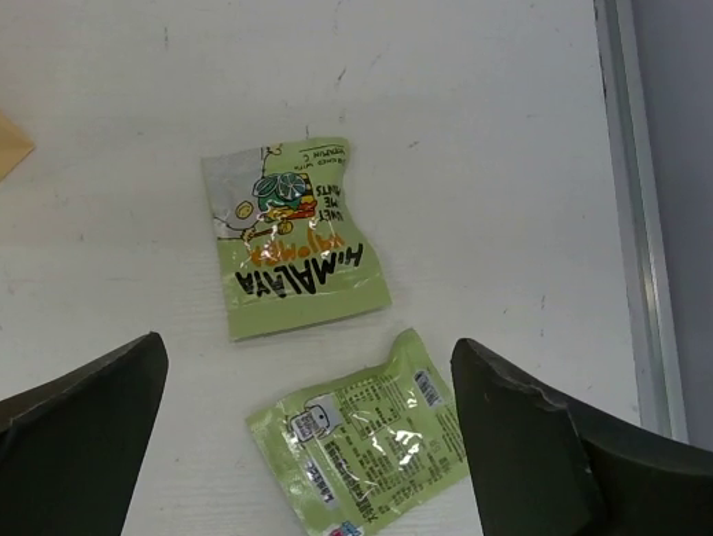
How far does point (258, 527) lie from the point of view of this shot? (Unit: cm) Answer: I'd say 28.3 centimeters.
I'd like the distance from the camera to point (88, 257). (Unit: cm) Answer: Close to 29.5 centimeters.
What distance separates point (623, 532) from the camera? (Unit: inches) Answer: The camera is 2.6 inches from point (623, 532).
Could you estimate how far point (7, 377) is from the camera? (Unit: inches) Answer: I'd say 11.0 inches.
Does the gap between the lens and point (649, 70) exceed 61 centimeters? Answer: No
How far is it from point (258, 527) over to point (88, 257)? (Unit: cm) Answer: Approximately 17.7 centimeters.
